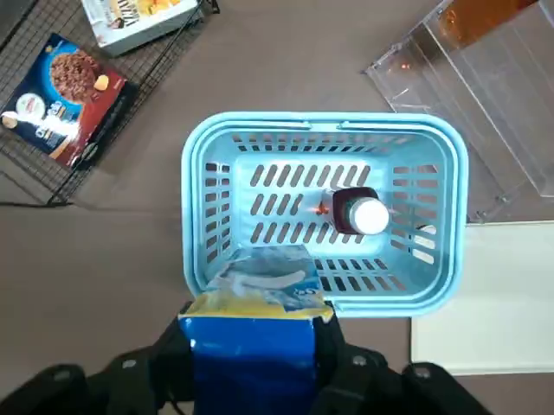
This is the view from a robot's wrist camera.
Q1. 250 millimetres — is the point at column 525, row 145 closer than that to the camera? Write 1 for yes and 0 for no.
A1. 0

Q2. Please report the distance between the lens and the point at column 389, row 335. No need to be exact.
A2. Depth: 578 millimetres.

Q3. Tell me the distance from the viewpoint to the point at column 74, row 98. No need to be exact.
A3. Approximately 476 millimetres.

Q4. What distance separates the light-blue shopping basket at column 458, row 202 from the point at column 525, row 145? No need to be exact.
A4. Somewhere around 279 millimetres.

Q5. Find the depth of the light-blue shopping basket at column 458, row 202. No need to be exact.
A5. 378 millimetres, roughly.

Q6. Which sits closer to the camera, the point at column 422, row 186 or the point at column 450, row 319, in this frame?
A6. Pretty sure it's the point at column 422, row 186.

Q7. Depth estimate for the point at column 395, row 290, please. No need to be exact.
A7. Looks like 422 millimetres.

